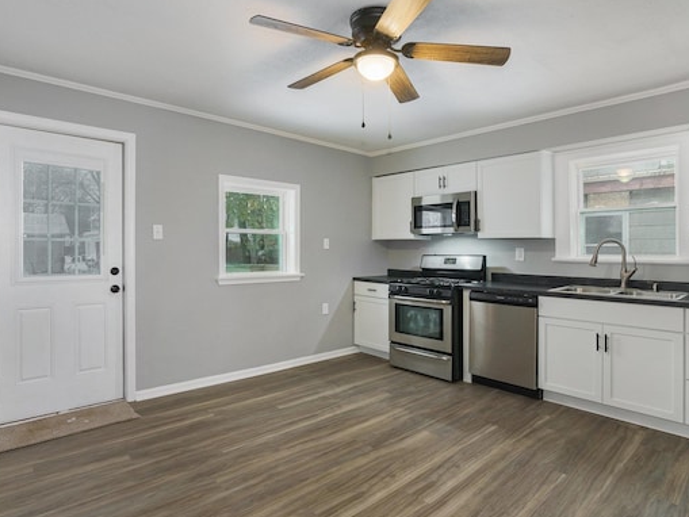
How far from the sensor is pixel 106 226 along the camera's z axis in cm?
337

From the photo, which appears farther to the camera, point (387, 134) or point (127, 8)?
point (387, 134)

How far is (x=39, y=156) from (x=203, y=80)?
1310 mm

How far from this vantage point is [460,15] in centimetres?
222

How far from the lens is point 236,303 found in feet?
13.4

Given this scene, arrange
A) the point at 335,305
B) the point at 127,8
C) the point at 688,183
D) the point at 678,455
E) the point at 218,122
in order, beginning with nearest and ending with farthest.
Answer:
1. the point at 127,8
2. the point at 678,455
3. the point at 688,183
4. the point at 218,122
5. the point at 335,305

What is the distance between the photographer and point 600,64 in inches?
111

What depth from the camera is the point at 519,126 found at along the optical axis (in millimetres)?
4059

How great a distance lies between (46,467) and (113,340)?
1.13 m

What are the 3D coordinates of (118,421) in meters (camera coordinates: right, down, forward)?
(-1.63, 1.17, 3.07)

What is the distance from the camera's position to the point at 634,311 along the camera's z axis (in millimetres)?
3014

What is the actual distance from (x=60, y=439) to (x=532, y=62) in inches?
156

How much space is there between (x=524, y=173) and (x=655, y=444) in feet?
7.59

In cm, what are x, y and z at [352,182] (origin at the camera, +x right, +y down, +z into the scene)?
(9, -93, 517)

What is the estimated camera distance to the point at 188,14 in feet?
7.23

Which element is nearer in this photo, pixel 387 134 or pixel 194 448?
pixel 194 448

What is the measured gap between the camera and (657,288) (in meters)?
3.38

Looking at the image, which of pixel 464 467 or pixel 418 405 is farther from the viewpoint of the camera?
pixel 418 405

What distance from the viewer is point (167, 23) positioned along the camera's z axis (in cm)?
229

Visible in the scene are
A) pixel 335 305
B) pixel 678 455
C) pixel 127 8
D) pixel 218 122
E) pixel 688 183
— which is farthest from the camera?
pixel 335 305

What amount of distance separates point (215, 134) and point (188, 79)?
0.90 meters

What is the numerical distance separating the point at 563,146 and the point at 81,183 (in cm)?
401

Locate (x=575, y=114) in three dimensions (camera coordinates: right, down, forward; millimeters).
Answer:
(2000, -1250, 3705)
